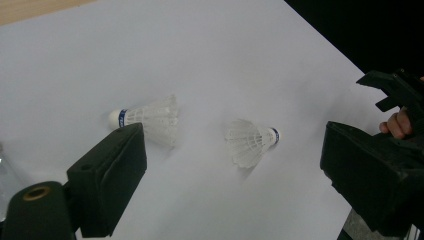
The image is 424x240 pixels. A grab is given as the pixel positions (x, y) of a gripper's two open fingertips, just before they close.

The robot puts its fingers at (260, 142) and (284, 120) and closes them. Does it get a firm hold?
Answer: No

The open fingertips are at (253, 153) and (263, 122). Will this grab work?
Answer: Yes

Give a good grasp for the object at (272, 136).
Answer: [[251, 163], [270, 117]]

